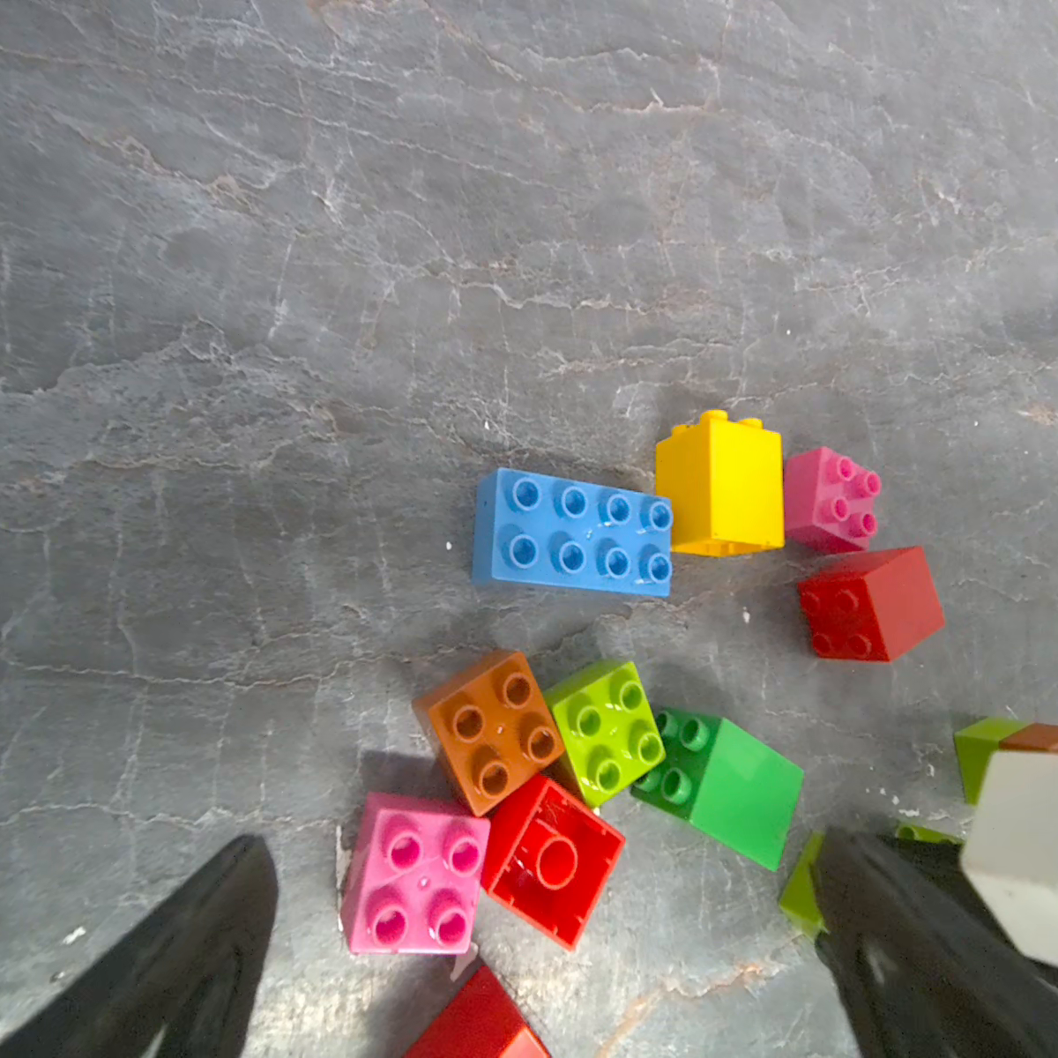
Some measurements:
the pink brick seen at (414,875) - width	3 cm
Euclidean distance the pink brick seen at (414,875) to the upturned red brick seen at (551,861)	4 cm
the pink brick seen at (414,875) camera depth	15 cm
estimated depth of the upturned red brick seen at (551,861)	17 cm
